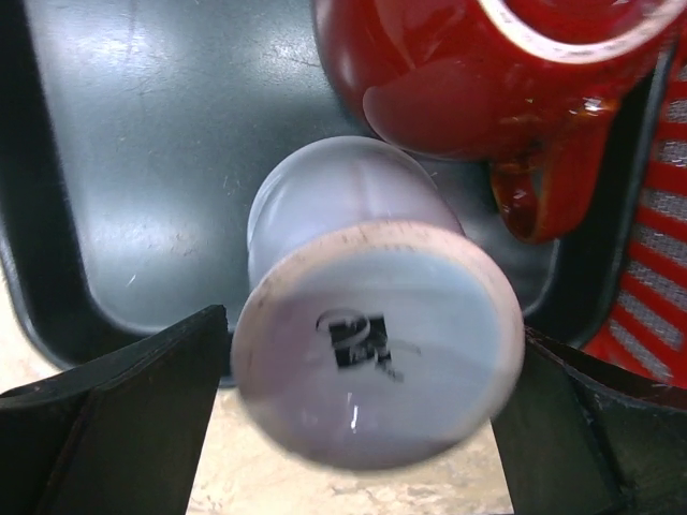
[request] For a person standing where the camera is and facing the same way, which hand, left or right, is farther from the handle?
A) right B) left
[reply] B)
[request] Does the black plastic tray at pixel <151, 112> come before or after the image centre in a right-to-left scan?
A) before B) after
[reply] B)
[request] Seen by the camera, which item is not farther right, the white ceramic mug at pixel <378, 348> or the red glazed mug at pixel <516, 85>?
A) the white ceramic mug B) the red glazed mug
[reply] A)
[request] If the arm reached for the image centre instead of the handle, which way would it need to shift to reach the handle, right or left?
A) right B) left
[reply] A)
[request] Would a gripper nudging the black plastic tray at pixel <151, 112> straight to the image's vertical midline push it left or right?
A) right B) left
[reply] A)
